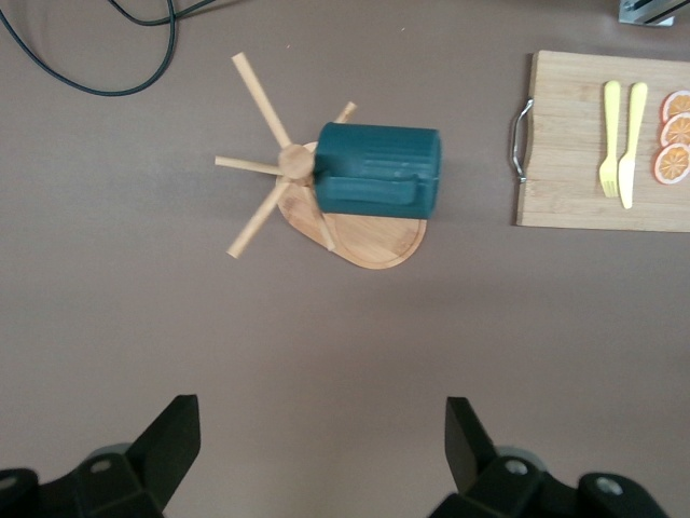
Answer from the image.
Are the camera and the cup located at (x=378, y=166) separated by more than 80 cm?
no

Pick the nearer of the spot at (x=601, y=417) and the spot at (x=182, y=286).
the spot at (x=182, y=286)

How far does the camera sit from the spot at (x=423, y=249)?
approximately 60.6 cm

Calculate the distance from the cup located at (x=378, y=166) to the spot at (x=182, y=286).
approximately 36.9 cm

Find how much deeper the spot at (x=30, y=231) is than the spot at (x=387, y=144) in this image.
approximately 20.7 cm

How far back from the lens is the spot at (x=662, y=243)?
approximately 64.1 cm

